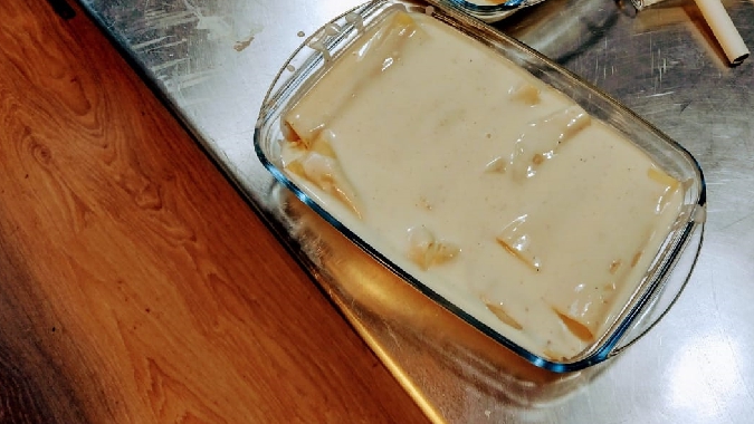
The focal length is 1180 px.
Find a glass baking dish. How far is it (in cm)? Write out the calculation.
Pixel: (525, 63)
Endpoints: (284, 66), (686, 280)
Size in pixels = sqrt((686 - 284)^2 + (280 - 66)^2) = 455 px
True size ≈ 34.4 cm
Distance = focal length * true size / size in pixels = 1180 * 34.4 / 455 = 89.2 cm
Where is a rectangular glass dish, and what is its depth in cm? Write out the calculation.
Pixel: (485, 177)
Endpoints: (290, 60), (679, 291)
Size in pixels = sqrt((679 - 290)^2 + (291 - 60)^2) = 452 px
True size ≈ 33.8 cm
Distance = focal length * true size / size in pixels = 1180 * 33.8 / 452 = 88.2 cm
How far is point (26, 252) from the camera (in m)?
1.406
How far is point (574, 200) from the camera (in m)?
0.879
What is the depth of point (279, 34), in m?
0.987
